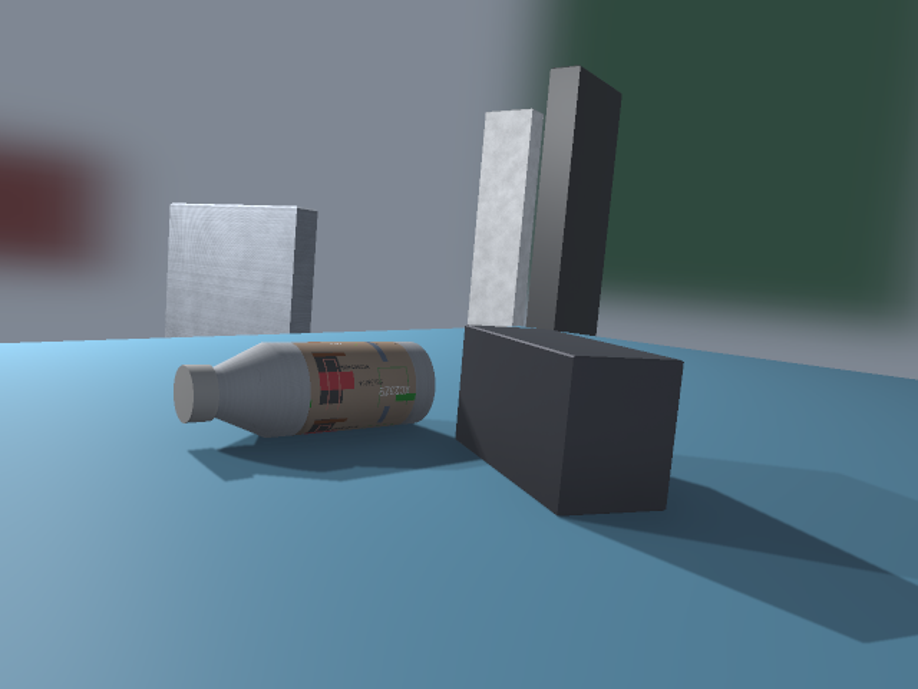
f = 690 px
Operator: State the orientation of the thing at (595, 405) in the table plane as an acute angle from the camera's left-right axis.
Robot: 70 deg
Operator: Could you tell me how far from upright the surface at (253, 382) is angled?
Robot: 22 deg
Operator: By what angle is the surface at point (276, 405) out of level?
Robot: 82 deg
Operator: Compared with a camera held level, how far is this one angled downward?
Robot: 6 deg
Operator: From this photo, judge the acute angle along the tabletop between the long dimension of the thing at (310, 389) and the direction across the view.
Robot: 40 deg
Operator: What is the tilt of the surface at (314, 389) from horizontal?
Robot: 81 deg
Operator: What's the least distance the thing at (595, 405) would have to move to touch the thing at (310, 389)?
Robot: 2.1 centimetres
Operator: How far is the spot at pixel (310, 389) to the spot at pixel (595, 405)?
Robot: 15.8 centimetres
